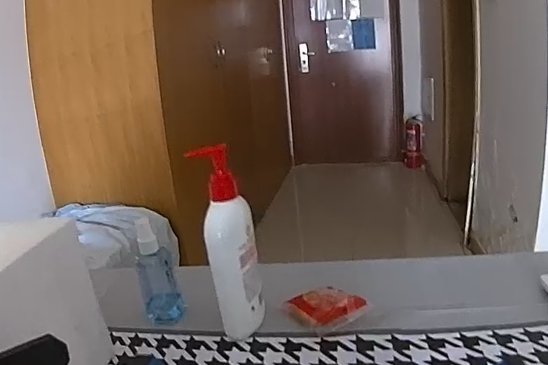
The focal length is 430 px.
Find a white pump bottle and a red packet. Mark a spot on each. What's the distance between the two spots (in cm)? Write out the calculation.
White pump bottle: pixel (233, 255), depth ≈ 39.8 cm
Red packet: pixel (327, 308), depth ≈ 43.8 cm
Difference in the image plane ≈ 10.5 cm
Depth difference = 43.8 - 39.8 = 4.0 cm
Distance = √(difference in the image plane² + depth difference²) = √(10.5² + 4.0²) = 11.2 cm
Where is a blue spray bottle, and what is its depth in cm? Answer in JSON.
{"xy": [157, 280], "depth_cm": 44.8}
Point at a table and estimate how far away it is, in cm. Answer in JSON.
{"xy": [439, 280], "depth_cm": 51.7}
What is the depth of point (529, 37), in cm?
119.3
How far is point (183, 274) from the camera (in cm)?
56.8
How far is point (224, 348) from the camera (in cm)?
42.1
